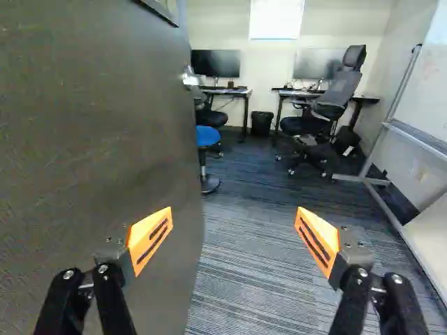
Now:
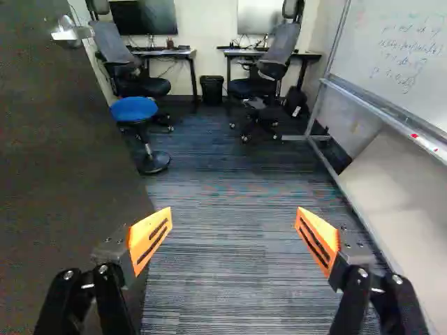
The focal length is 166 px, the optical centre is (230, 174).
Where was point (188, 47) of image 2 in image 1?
[246, 88]
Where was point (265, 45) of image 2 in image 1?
[318, 88]
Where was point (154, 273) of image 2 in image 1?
[198, 294]
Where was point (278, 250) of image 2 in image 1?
[330, 301]
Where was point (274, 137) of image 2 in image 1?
[323, 174]
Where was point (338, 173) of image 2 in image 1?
[402, 224]
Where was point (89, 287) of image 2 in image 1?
on the gripper
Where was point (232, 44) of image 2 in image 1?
[286, 86]
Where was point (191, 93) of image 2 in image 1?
[241, 125]
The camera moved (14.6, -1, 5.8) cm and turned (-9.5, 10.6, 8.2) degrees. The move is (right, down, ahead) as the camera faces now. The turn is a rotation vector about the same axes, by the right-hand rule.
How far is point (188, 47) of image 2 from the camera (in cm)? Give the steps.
In image 1: (246, 88)
Lens distortion: small
Corrected for the turn = (246, 88) rotated by (9.5, -10.6, -8.2) degrees = (199, 49)
Disparity in x = 199 - 188 = 11 px
Pixels from centre = 199 - 230 = -31 px
Depth = (focal length × move right - pixels from centre × move ahead) / disparity = (166 × 14.6 - (-31) × 5.8) / 11 = (2423.6 - (-179.8)) / 11 = 2603.4 / 11 = 236.7 cm
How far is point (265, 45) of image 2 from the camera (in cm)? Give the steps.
In image 1: (318, 88)
Lens distortion: small
Corrected for the turn = (318, 88) rotated by (9.5, -10.6, -8.2) degrees = (274, 47)
Disparity in x = 274 - 265 = 9 px, too small to triangulate
Depth ≈ 236.0 cm
